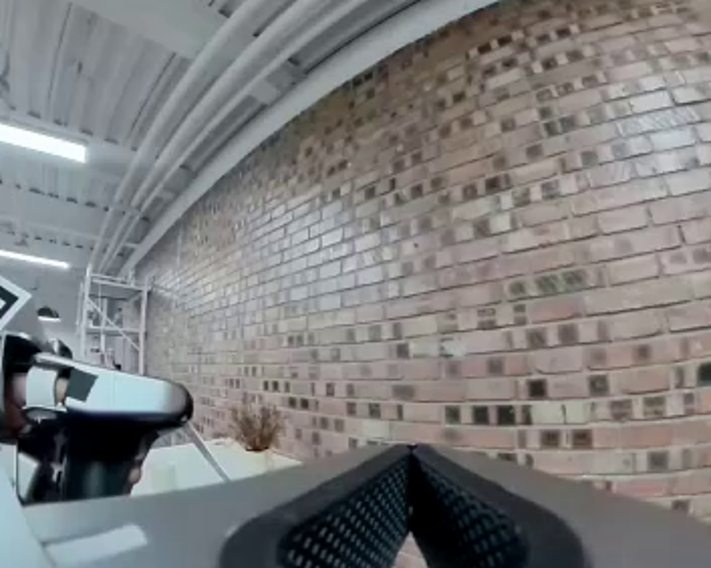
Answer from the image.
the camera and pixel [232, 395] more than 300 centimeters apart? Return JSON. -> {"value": false}
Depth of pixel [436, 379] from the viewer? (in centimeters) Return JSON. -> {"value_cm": 77.3}
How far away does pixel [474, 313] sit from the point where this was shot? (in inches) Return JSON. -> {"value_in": 28.8}
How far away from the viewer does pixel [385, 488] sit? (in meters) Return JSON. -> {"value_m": 0.085}
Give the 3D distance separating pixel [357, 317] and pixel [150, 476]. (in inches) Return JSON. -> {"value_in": 37.8}
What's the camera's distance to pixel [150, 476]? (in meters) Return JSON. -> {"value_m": 0.916}
